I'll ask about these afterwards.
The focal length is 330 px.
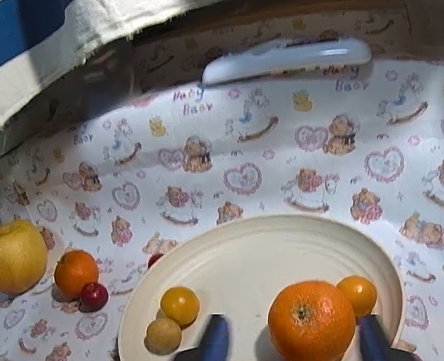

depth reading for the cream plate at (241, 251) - 28.0 centimetres
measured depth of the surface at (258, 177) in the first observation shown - 30.8 centimetres
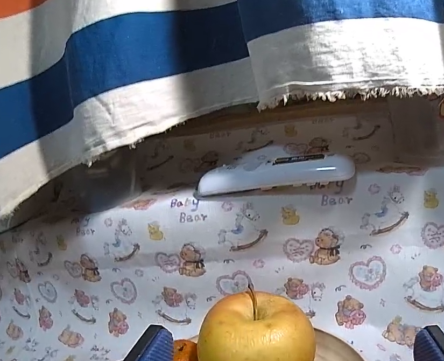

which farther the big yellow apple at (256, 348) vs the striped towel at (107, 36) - the striped towel
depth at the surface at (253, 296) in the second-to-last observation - 23.2 centimetres
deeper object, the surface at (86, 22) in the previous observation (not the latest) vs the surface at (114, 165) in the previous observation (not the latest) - the surface at (114, 165) in the previous observation (not the latest)
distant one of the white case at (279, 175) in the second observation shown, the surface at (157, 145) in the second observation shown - the surface at (157, 145) in the second observation shown
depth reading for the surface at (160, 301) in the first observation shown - 22.7 centimetres
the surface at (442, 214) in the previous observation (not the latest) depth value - 24.4 centimetres
